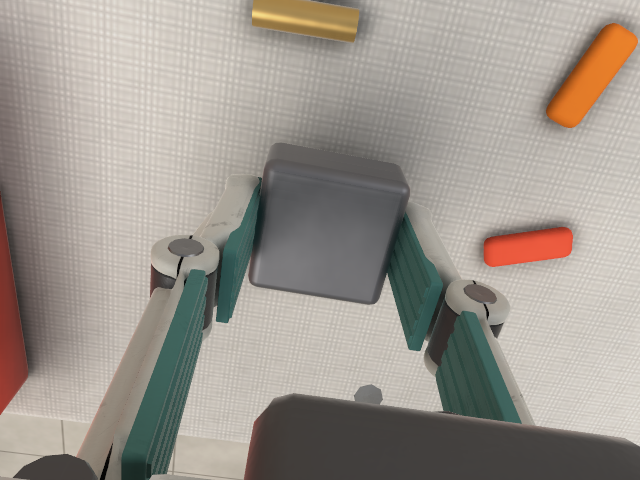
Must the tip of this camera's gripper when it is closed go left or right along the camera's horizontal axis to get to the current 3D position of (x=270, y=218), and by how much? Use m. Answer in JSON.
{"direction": "left", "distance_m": 0.019}

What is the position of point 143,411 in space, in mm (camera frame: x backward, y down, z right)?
(-80, 28, -28)

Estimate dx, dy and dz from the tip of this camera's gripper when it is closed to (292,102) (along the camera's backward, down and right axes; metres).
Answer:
(-0.030, -0.056, -0.013)

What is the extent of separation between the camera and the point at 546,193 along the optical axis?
0.221 meters

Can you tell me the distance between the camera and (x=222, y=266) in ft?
0.434

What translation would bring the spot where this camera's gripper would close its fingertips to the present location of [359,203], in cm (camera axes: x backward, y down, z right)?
(0.8, -1.2, 1.1)

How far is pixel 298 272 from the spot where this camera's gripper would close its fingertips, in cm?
1.6

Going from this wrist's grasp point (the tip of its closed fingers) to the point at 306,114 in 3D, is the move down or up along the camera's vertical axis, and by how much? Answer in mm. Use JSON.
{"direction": "up", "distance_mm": 52}

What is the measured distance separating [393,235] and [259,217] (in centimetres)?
4.6

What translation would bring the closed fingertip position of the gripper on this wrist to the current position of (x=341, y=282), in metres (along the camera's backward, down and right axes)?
(-0.006, 0.015, 0.006)

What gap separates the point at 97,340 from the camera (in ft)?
0.847

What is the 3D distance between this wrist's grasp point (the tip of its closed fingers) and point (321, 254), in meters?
0.005

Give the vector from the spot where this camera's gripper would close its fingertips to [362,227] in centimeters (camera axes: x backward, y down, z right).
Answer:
(0.4, -0.4, 1.3)

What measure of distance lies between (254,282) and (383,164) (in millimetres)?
63

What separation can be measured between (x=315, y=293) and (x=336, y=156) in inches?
1.97

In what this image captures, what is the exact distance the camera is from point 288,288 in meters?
0.180

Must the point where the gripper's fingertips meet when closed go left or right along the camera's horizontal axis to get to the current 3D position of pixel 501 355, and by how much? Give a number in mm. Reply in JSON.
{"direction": "right", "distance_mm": 39}

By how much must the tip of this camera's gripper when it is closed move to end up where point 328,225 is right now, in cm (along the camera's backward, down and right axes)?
(0.4, -0.5, 0.1)

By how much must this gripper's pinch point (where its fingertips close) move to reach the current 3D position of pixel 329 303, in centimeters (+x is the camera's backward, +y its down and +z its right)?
(-7.5, 3.2, 0.3)

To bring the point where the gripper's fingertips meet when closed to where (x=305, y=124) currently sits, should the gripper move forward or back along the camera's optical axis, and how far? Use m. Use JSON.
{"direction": "forward", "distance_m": 0.034}
